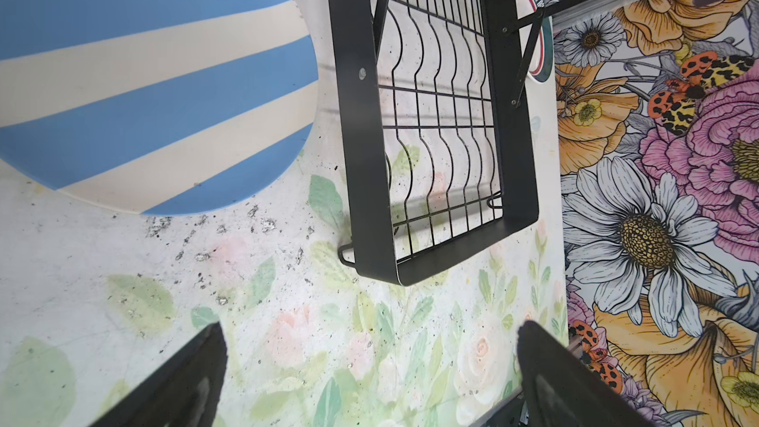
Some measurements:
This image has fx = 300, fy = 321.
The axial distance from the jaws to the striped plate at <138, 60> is 13.7 centimeters.
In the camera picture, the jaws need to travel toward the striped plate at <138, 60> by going up.
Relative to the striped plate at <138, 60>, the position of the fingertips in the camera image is lower.
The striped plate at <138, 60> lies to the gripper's left.
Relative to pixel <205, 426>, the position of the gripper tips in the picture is higher.
